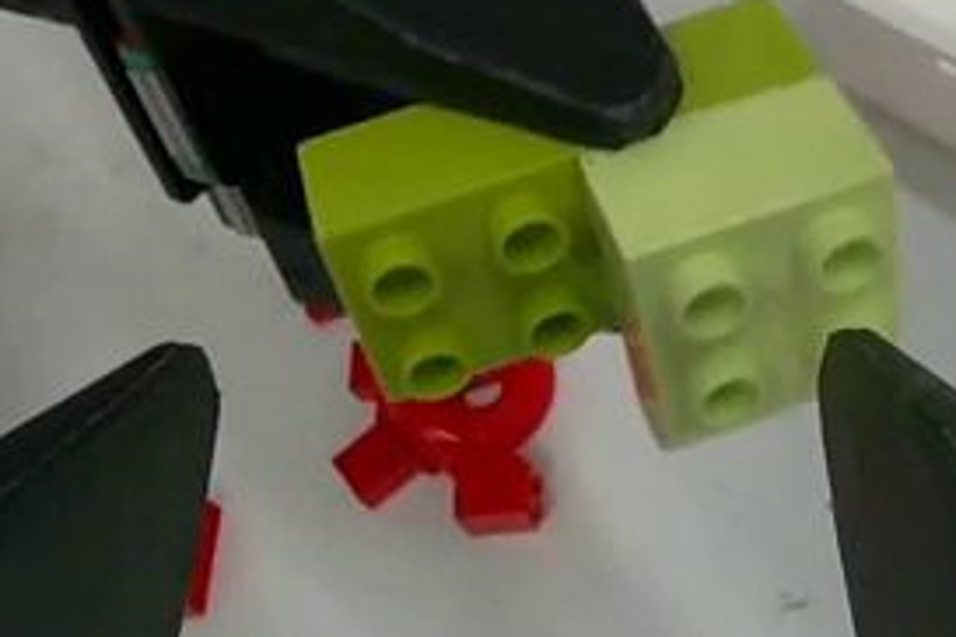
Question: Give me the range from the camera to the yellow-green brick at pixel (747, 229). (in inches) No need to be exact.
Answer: 6 in.

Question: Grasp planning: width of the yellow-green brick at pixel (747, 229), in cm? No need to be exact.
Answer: 3 cm.

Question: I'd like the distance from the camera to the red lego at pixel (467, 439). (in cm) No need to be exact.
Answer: 38 cm.

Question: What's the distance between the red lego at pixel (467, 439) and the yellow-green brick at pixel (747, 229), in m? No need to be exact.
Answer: 0.24 m.

